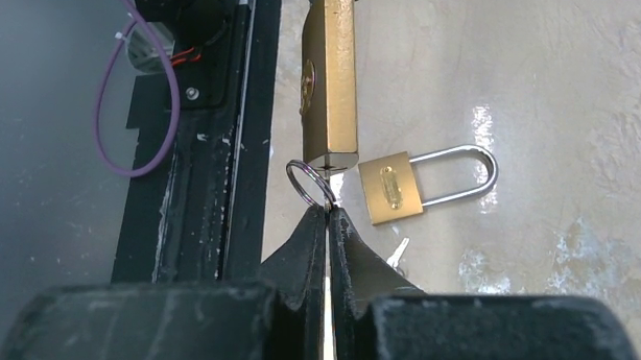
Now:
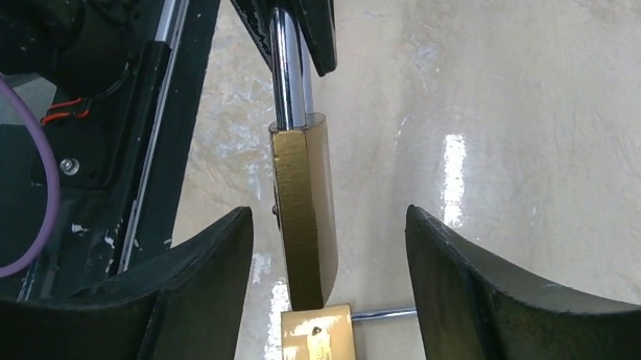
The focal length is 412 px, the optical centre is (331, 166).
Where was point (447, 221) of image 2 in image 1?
[471, 91]
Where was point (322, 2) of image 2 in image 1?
moved
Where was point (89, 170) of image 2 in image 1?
[206, 94]
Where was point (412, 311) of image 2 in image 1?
[453, 153]
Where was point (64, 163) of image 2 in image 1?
[188, 91]
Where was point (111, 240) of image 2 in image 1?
[227, 140]
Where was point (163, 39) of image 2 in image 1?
[245, 2]
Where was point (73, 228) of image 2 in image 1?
[198, 136]
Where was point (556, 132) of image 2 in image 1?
[546, 21]
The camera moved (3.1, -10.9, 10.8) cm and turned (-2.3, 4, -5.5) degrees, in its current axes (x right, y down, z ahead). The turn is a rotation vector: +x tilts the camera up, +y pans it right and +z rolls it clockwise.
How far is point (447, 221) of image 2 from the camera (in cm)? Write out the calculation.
Same point in image 1: (471, 91)
Lens distortion: small
With the camera's turn undone = (471, 91) rotated by (2.3, -4, 5.5) degrees = (448, 88)
Disparity in y = 88 - 221 = -133 px
Pixels from centre = 88 - 166 = -78 px
Depth = (focal length * move down - pixels from centre * move ahead) / disparity = (412 * (-10.9) - (-78) * 10.8) / (-133) = (-4490.8 - (-842.4)) / (-133) = -3648.4 / (-133) = 27.4 cm
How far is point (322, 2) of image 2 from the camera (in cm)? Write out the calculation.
Same point in image 1: it moved, so can't triangulate
Depth by eye ≈ 10.5 cm
